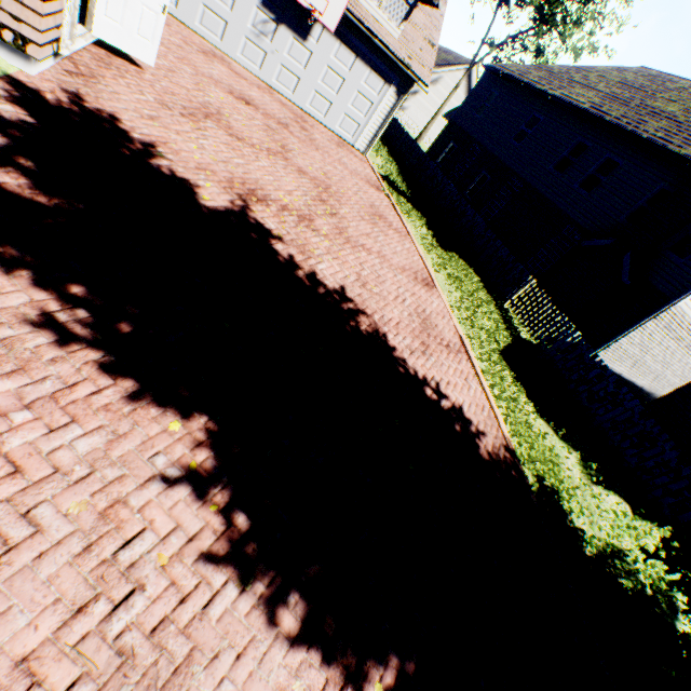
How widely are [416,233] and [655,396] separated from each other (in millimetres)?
14929

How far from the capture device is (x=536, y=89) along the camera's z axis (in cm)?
1844

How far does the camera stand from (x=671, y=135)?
44.3ft

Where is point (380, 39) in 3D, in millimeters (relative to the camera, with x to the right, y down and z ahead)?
(1294, -11289, 12742)

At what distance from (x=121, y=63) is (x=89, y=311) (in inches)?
269

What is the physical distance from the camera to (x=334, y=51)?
511 inches

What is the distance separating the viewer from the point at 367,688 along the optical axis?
338cm

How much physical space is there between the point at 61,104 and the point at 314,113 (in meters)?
11.3

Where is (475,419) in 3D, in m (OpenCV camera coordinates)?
(2.75, 1.57, 7.31)

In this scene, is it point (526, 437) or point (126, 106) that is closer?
point (126, 106)

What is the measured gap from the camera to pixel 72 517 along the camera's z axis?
2789mm

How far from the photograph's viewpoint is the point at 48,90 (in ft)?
17.5

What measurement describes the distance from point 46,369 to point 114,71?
22.9 feet

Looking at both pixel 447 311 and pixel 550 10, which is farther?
pixel 550 10

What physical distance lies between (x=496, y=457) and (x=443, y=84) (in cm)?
5387

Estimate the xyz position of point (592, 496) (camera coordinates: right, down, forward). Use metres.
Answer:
(5.80, 3.54, 8.12)

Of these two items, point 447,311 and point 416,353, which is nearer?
point 416,353

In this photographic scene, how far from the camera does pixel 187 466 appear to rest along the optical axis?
3.49 metres

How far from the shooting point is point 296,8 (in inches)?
471

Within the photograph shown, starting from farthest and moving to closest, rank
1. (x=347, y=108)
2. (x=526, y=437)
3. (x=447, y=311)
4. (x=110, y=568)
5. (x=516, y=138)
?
(x=516, y=138), (x=347, y=108), (x=447, y=311), (x=526, y=437), (x=110, y=568)

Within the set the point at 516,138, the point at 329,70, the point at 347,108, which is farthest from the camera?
the point at 516,138

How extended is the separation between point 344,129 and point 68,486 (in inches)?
639

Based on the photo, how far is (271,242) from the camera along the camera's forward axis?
21.4 feet
